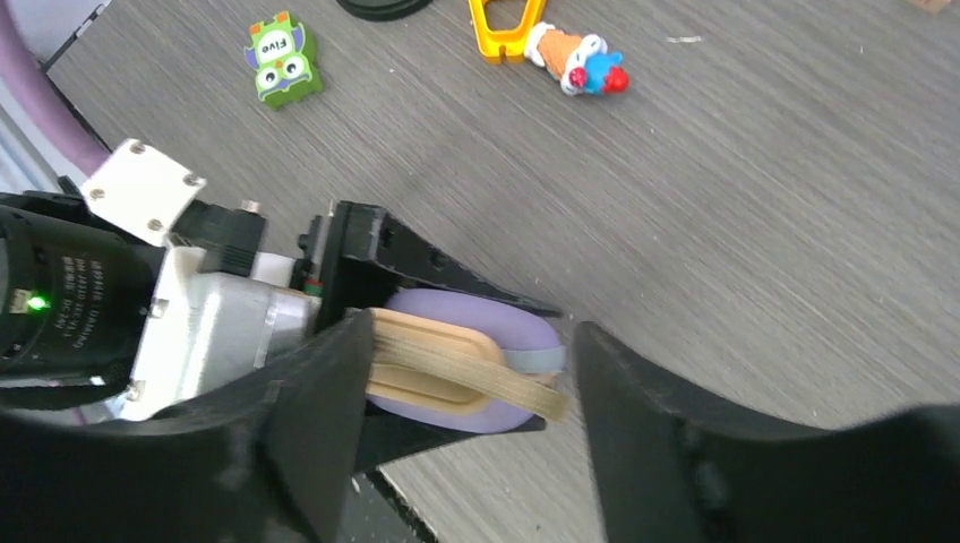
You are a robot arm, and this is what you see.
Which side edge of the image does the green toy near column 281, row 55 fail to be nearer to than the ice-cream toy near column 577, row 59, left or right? right
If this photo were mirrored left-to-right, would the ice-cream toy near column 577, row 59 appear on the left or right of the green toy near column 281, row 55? left
